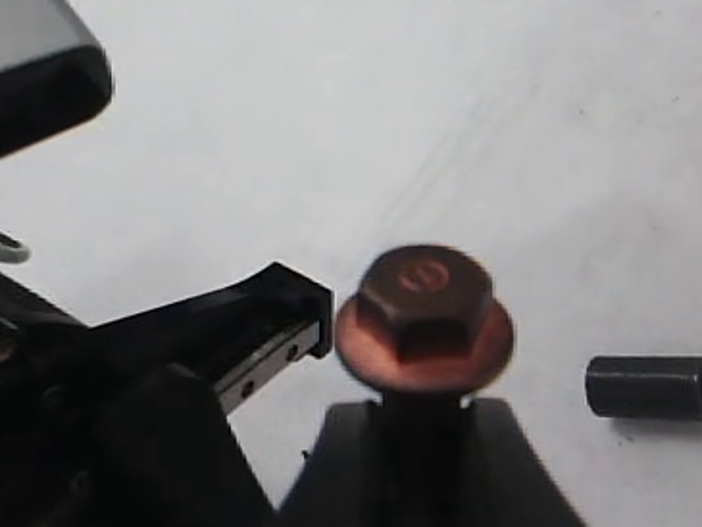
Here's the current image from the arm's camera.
shallower of the point at <39, 512> and the point at <258, 262>: point at <39, 512>
distant one of the point at <693, 106>, the point at <106, 14>: point at <106, 14>
the point at <587, 220> range from camera (inches): 12.4
the point at <81, 95> vs the point at <622, 304> nearer: point at <81, 95>
the point at <106, 14> → the point at <693, 106> length (inches): 15.6
true distance the point at <258, 262> to the point at <39, 512> (inches): 10.3
